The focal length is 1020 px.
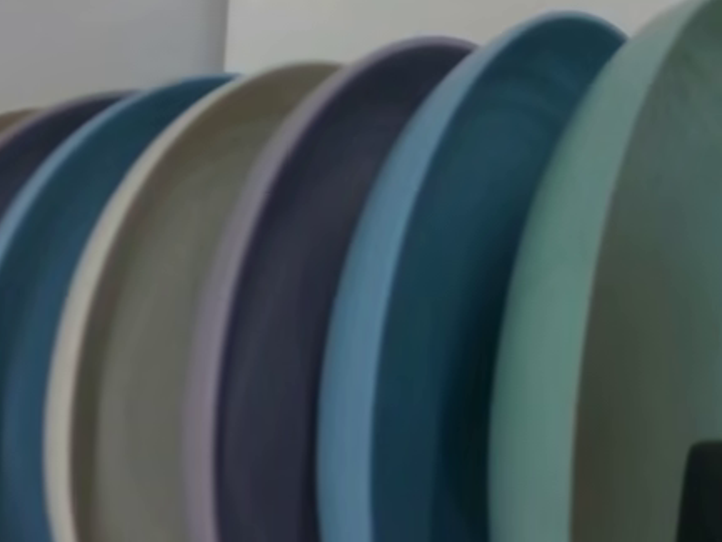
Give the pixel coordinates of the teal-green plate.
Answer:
(647,326)

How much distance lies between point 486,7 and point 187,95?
0.606ft

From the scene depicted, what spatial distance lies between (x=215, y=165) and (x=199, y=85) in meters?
0.036

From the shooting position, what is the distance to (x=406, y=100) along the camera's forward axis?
26.0 centimetres

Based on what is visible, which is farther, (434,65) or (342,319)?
(434,65)

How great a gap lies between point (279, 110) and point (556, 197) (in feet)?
0.356

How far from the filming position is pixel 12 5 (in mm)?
545

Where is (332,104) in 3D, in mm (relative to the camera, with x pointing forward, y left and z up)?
(241, 7, 39)

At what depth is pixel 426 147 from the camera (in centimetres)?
21.1

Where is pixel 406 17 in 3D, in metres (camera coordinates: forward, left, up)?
(0.470, -0.021, 0.116)

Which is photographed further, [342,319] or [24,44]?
[24,44]

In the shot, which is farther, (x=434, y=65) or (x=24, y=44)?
(x=24, y=44)

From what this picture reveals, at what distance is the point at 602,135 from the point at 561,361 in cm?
4.5

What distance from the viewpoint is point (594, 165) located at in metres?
0.191

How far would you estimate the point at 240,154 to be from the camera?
274 millimetres

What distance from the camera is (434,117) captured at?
0.216 meters

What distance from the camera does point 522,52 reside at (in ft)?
0.787

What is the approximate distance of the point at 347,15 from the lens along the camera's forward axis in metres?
0.499
